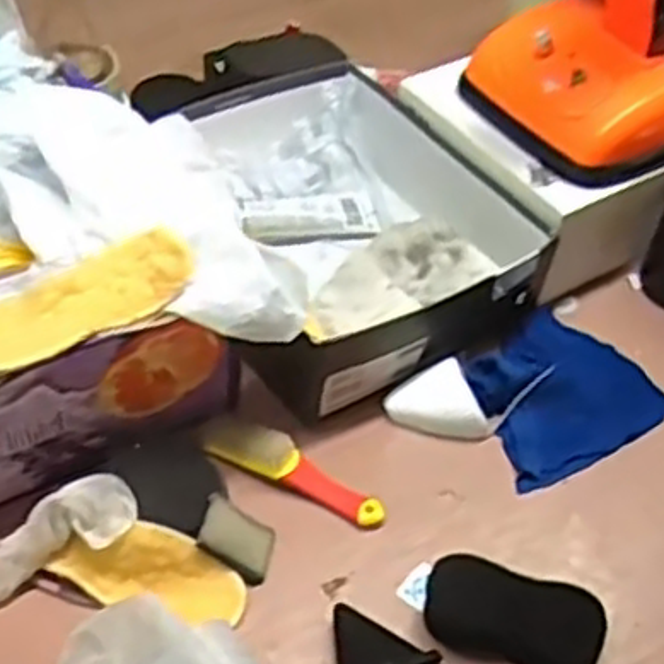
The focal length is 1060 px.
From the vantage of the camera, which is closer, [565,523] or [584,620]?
[584,620]

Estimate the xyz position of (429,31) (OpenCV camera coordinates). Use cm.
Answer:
(11.2, -34.0, 128.4)

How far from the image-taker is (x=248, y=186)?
1.005 metres

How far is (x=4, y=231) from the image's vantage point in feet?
2.586

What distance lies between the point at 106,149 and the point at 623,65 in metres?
0.436

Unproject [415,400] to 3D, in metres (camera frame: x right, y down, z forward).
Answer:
(0.068, 0.057, 0.867)

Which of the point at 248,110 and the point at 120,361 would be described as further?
the point at 248,110

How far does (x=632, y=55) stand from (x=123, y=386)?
50.5cm

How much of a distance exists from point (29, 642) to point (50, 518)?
8.7 cm

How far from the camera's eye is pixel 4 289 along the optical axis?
73.7cm

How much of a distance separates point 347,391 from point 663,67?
39.9 cm

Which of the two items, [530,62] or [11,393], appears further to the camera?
[530,62]

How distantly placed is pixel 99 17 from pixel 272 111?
48.0cm

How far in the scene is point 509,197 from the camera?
36.95 inches

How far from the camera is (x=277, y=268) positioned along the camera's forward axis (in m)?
0.766

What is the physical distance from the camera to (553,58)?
0.935 meters

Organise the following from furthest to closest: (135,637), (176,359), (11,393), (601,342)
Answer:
(601,342) > (176,359) > (11,393) > (135,637)

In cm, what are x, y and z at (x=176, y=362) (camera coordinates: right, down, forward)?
(-11.6, 2.4, 79.1)

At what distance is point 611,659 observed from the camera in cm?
73.0

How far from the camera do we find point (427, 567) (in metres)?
0.769

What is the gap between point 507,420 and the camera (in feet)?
2.854

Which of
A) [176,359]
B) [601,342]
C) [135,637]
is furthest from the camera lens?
[601,342]

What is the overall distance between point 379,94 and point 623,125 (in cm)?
23.9
